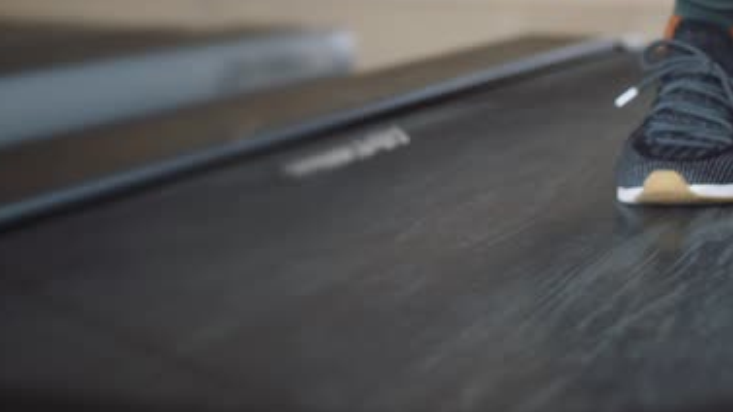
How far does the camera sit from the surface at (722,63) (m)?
1.084 metres.
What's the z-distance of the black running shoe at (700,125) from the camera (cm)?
107.4 centimetres.
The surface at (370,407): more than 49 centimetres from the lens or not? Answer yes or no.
Yes.
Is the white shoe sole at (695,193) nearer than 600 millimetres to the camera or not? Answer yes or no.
No.
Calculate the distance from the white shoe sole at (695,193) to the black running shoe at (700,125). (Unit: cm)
4.9 centimetres.
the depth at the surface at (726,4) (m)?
1.092 metres.
